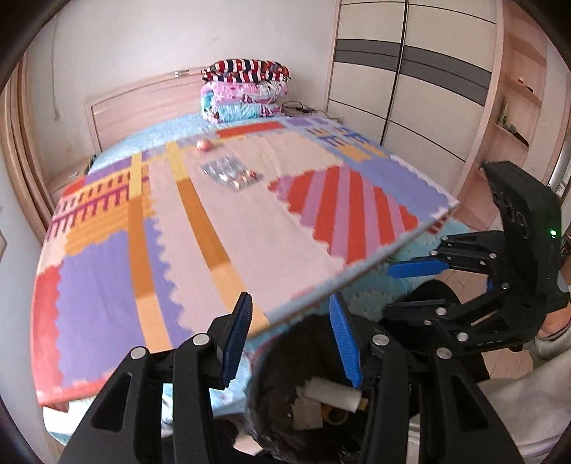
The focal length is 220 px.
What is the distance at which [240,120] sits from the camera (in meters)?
1.42

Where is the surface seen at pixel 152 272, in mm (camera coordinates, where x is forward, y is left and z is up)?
(202, 151, -31)

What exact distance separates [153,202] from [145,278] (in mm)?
140

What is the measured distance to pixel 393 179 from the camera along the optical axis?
0.39m

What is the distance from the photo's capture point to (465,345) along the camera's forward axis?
3.64 inches

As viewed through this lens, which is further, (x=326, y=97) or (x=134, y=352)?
(x=326, y=97)

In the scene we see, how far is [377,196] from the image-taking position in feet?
1.11

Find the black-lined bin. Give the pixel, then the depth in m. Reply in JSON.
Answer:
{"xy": [285, 421], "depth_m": 0.278}

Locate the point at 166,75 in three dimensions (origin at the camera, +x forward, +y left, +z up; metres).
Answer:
(1.154, 1.023, 1.372)

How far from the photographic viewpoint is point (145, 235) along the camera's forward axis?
23.5cm

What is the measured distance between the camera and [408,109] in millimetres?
1410

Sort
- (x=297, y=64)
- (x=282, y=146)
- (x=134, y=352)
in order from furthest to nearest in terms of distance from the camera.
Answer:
(x=297, y=64)
(x=282, y=146)
(x=134, y=352)

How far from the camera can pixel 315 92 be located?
1956 millimetres

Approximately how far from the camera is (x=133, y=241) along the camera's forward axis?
0.740 ft

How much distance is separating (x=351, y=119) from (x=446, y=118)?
102.2 centimetres

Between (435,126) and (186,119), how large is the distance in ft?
6.69

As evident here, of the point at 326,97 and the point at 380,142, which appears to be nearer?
the point at 380,142

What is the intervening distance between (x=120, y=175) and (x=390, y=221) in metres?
0.50
